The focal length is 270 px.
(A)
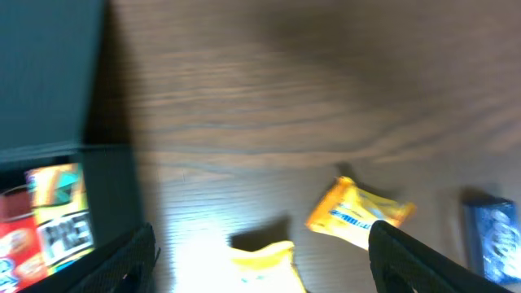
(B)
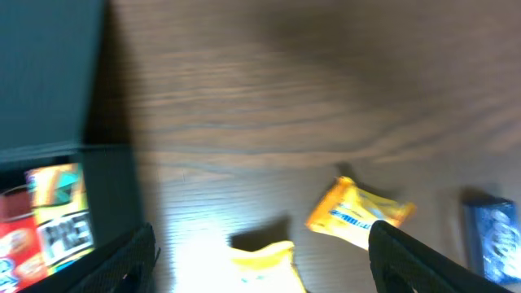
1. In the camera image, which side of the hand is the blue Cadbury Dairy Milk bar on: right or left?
Right.
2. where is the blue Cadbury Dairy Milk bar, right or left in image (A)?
Right.
